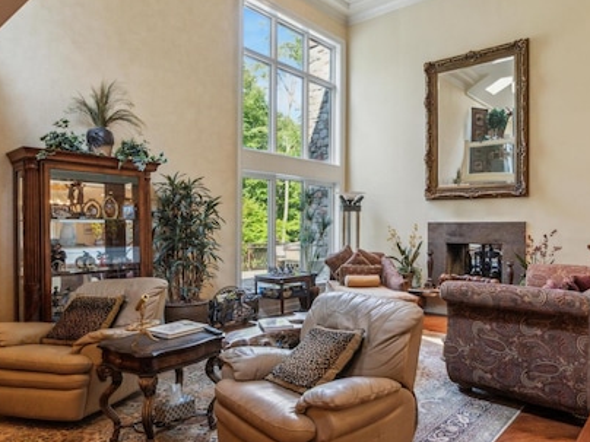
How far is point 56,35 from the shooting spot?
4685mm

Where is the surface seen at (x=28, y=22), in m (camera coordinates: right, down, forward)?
(-2.48, -1.88, 4.51)

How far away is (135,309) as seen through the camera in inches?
140

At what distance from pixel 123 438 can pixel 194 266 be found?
2.49 m

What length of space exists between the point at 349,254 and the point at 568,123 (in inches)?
137

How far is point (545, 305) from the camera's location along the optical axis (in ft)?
8.79

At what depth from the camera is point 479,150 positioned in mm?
6089

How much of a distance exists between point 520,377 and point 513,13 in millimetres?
5194

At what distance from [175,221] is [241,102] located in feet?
6.77

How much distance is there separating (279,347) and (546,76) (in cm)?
510

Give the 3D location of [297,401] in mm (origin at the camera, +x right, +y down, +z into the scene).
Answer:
(19, 846, 2029)

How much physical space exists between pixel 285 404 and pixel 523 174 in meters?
4.96

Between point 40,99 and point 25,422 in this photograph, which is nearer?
point 25,422

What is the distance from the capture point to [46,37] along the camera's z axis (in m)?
4.62

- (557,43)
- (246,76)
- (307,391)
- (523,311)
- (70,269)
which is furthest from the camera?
(246,76)

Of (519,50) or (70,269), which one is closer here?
(70,269)

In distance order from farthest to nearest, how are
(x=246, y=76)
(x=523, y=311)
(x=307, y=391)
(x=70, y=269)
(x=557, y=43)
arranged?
(x=246, y=76), (x=557, y=43), (x=70, y=269), (x=523, y=311), (x=307, y=391)

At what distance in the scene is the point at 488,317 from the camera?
303cm

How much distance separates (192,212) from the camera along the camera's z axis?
207 inches

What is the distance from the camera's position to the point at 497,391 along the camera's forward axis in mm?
3099

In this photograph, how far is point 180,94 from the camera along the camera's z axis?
5.64 metres

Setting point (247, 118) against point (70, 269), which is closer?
point (70, 269)

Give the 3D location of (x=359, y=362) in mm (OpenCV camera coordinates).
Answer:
(367, 784, 2361)
